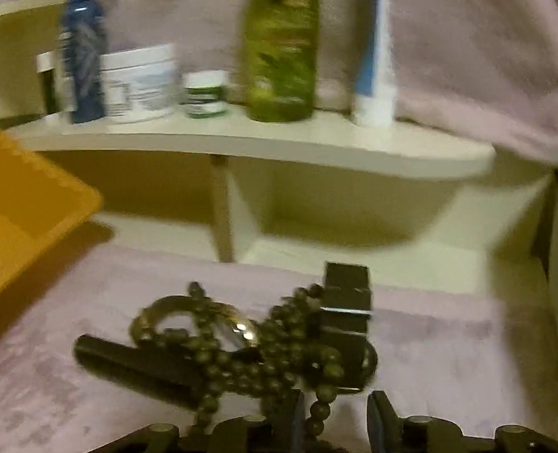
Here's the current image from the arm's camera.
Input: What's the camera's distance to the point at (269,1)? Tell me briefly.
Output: Maybe 252 mm.
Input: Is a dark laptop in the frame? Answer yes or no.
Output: no
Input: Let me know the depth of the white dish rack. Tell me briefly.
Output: There isn't a white dish rack in this view.
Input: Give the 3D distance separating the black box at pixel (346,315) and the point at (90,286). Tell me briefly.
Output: Around 197 mm, point to point.
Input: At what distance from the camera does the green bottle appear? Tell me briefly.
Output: I'd say 253 mm.
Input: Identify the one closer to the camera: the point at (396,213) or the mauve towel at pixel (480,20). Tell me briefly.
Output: That would be the mauve towel at pixel (480,20).
